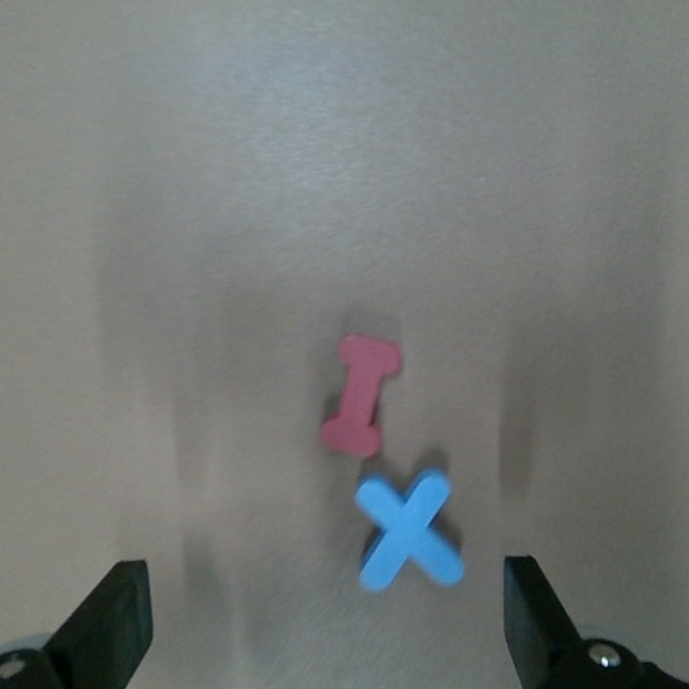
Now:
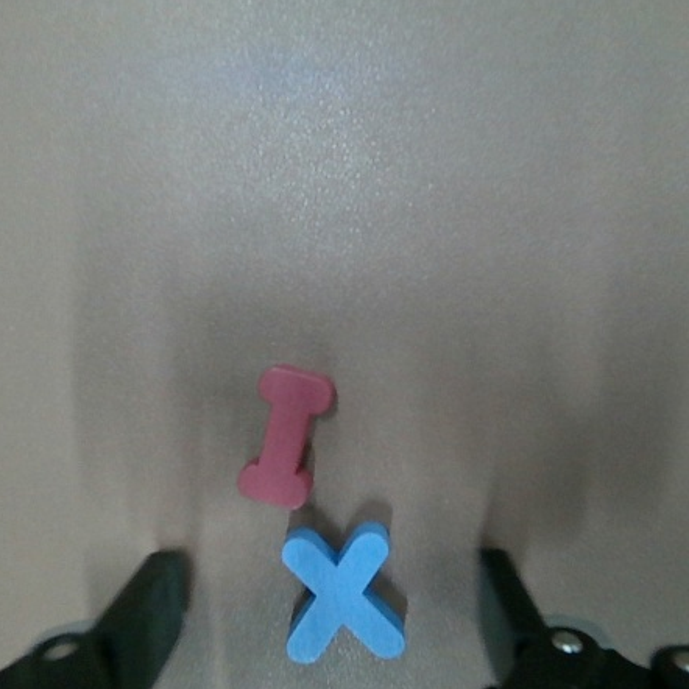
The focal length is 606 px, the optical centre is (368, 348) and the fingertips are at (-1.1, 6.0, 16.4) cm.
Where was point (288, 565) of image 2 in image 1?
[360, 507]
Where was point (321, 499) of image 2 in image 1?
[389, 449]
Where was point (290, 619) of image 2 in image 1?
[362, 554]
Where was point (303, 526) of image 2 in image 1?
[373, 472]
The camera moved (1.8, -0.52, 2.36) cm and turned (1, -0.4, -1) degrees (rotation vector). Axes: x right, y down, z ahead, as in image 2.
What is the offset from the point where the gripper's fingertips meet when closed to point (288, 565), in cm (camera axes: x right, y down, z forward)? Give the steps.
Match in image 1: (360, 507)
Lens distortion: small
Corrected for the turn = (360, 507) rotated by (-1, 0.4, 1) degrees = (361, 518)
Shift in x = 361 - 288 = 73 px
Pixels from centre = 361 - 368 = -7 px
Depth = (focal length * move right - pixels from centre * move ahead) / shift = (606 * 1.8 - (-7) * 2.36) / 73 = (1090.8 - (-16.52)) / 73 = 1107.32 / 73 = 15.2 cm
Right of the camera = (x - centre x) * depth / focal length = (288 - 368) * 15.2 / 606 = -2.0 cm
Down from the camera = (y - centre y) * depth / focal length = (565 - 348) * 15.2 / 606 = 5.4 cm
From the fingertips = (right, down, depth) - fingertips = (-2.0, 5.4, 15.2) - (-1.1, 6.0, 16.4) = (-0.9, -0.6, -1.2) cm
If I closed now, would that point be between the fingertips? yes
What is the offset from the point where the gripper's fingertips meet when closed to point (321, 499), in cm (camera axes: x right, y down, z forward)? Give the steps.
Match in image 1: (389, 449)
Lens distortion: small
Corrected for the turn = (389, 449) rotated by (-1, 0.4, 1) degrees = (391, 460)
Shift in x = 391 - 321 = 70 px
Pixels from centre = 391 - 368 = 23 px
Depth = (focal length * move right - pixels from centre * move ahead) / shift = (606 * 1.8 - 23 * 2.36) / 70 = (1090.8 - 54.28) / 70 = 1036.52 / 70 = 14.8 cm
Right of the camera = (x - centre x) * depth / focal length = (321 - 368) * 14.8 / 606 = -1.1 cm
Down from the camera = (y - centre y) * depth / focal length = (499 - 348) * 14.8 / 606 = 3.7 cm
From the fingertips = (right, down, depth) - fingertips = (-1.1, 3.7, 14.8) - (-1.1, 6.0, 16.4) = (0.0, -2.3, -1.6) cm
If I closed now, would that point be between the fingertips? no
